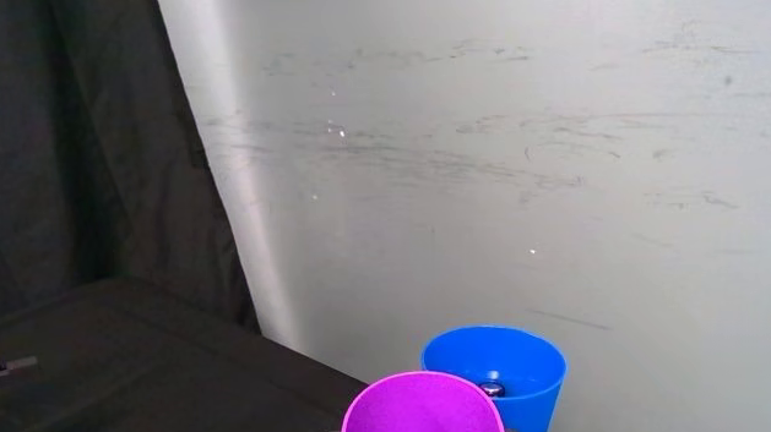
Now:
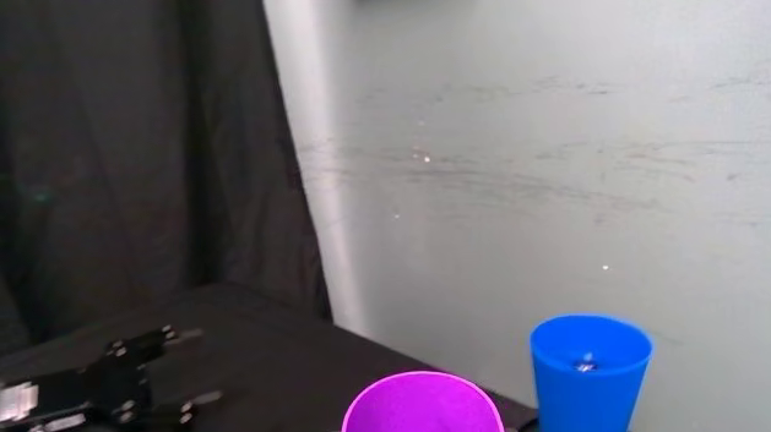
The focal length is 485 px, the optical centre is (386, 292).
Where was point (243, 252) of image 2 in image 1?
[143, 242]
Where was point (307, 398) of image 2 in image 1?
[192, 419]
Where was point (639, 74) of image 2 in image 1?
[561, 37]
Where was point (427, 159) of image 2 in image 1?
[342, 134]
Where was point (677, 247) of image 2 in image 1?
[604, 230]
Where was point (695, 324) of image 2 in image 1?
[624, 311]
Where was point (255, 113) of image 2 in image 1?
[144, 81]
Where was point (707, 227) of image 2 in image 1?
[635, 207]
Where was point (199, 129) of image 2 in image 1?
[73, 99]
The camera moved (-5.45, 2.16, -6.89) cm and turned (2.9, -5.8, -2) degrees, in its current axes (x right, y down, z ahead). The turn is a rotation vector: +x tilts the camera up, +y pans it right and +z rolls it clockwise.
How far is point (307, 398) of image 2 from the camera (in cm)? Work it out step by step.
Same point in image 1: (192, 419)
Lens distortion: small
Without the rotation = (192, 419) rotated by (-2.9, 5.8, 2) degrees = (240, 435)
Disparity in x = 240 - 307 = -67 px
Pixels from centre = 240 - 386 = -146 px
Depth = (focal length * move right - pixels from centre * move ahead) / disparity = (485 * (-5.45) - (-146) * (-6.89)) / (-67) = (-2643.25 - 1005.94) / (-67) = -3649.19 / (-67) = 54.5 cm
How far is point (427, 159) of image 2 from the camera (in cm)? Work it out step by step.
Same point in image 1: (342, 134)
Lens distortion: small
Without the rotation = (342, 134) rotated by (-2.9, 5.8, 2) degrees = (397, 161)
Disparity in x = 397 - 427 = -30 px
Pixels from centre = 397 - 386 = 11 px
Depth = (focal length * move right - pixels from centre * move ahead) / disparity = (485 * (-5.45) - 11 * (-6.89)) / (-30) = (-2643.25 - (-75.79)) / (-30) = -2567.46 / (-30) = 85.6 cm
